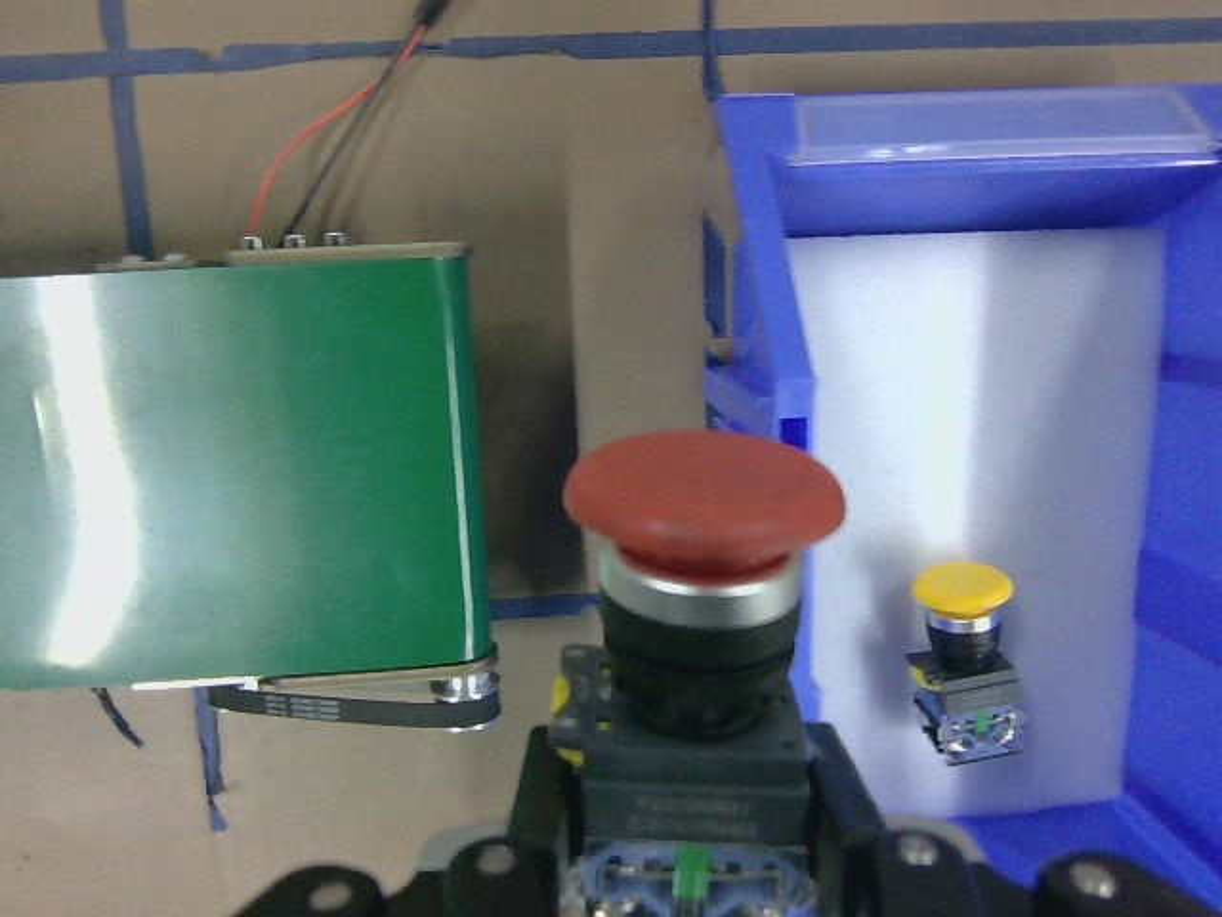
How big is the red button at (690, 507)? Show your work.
True span ≈ 4.3 cm
Endpoints: (566, 507), (842, 507)
Span in the image = 842 - 566 = 276 px
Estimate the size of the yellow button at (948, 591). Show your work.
True span ≈ 3.9 cm
Endpoints: (911, 591), (1012, 591)
Span in the image = 1012 - 911 = 101 px
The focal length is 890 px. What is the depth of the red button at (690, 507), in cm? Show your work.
Distance = focal length · true span / span in the image = 890 · 4.3 / 276 = 13.9 cm
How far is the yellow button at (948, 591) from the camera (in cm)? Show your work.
Distance = focal length · true span / span in the image = 890 · 3.9 / 101 = 34.4 cm
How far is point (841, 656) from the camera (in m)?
0.387
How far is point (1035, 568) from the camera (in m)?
0.384
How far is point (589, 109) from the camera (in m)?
0.366
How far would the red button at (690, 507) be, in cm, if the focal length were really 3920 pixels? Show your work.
Distance = focal length · true span / span in the image = 3920 · 4.3 / 276 = 61.1 cm
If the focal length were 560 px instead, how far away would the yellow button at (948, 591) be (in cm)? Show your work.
Distance = focal length · true span / span in the image = 560 · 3.9 / 101 = 21.6 cm
